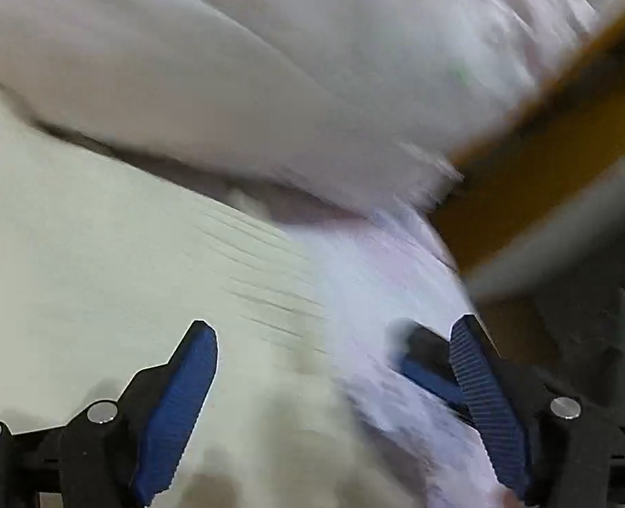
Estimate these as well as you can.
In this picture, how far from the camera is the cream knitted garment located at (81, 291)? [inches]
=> 7.8 in.
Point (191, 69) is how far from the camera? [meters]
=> 0.211 m from the camera.
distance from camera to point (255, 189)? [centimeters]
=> I'd say 38.1 cm.
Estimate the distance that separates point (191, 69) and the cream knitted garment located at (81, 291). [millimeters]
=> I get 132 mm.
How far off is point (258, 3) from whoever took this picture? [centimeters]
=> Roughly 19.6 cm from the viewpoint.
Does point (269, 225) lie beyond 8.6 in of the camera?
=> yes
